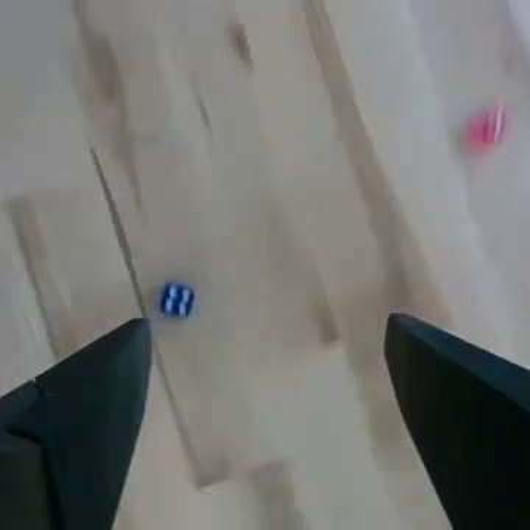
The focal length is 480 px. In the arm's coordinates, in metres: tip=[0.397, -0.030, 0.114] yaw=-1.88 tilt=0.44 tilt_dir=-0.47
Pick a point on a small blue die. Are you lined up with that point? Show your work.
Small blue die: pixel (178, 295)
Where the gripper would land: (235, 322)
Offset right in the image ≈ -0.026 m
Offset up in the image ≈ 0.013 m
Image right, in the arm's axes = (cos(yaw), sin(yaw)) = (cos(-1.88), sin(-1.88)) = (-0.304, -0.953)
Image up, in the arm's axes = (-sin(yaw), cos(yaw)) = (0.953, -0.304)
Move = offset right · image right + offset up · image up = -0.026 · (-0.304, -0.953) + 0.013 · (0.953, -0.304) = (0.020, 0.021) m
New position = tip + move = (0.397, -0.030) + (0.020, 0.021) = (0.417, -0.009) m
Length of the move = √(0.020² + 0.021²) = 0.029 m
Lined up (within 0.02 m)? 0.029 ≥ 0.02, so no
